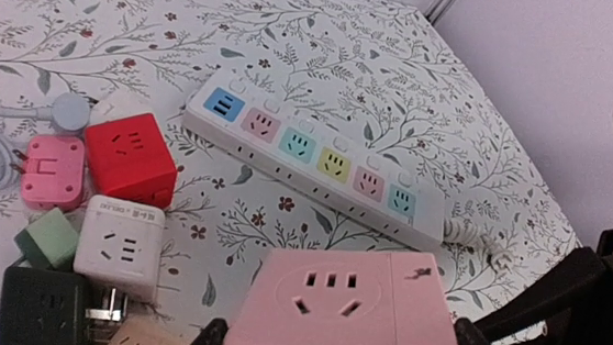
length the white power strip located at (301, 153) please 29.6 cm
Give me the range from the camera to the pink socket cube located at (52, 178). 24.0 cm
What's the distance to the white power strip located at (301, 153) from the camera position? 36.8 cm
Which is at less depth: the white cube located at (118, 255) or the red cube located at (130, 162)? The white cube
